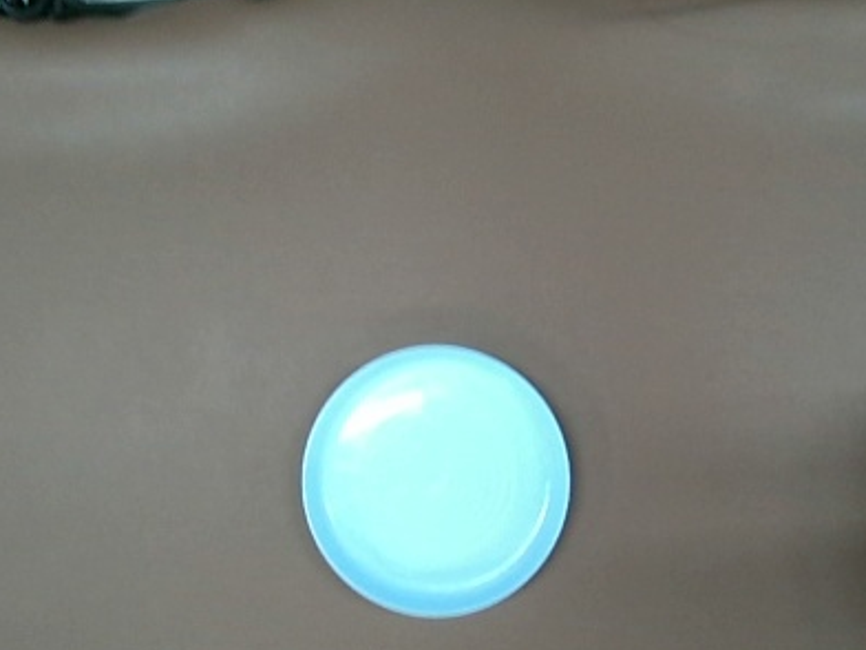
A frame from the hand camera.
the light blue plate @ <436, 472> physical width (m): 0.184
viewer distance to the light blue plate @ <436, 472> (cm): 60.4
